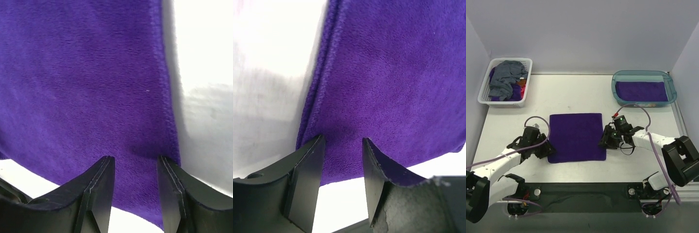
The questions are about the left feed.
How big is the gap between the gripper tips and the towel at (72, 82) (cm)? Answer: 7.1 cm
